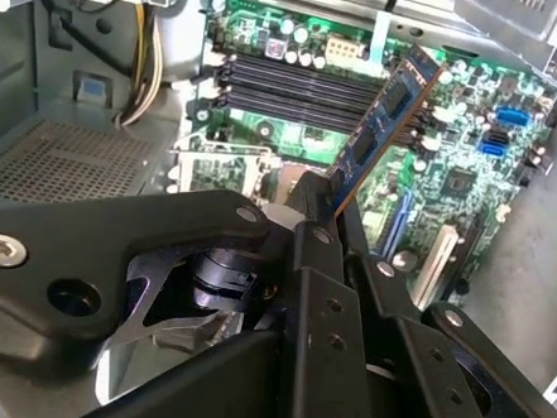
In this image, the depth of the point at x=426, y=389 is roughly 78 mm.
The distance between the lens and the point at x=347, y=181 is 144 mm.
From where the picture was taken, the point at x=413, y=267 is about 396 mm away.
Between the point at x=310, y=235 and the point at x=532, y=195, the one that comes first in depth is the point at x=310, y=235.
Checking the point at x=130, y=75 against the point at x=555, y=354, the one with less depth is the point at x=555, y=354.
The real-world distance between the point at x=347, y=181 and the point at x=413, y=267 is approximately 273 mm.
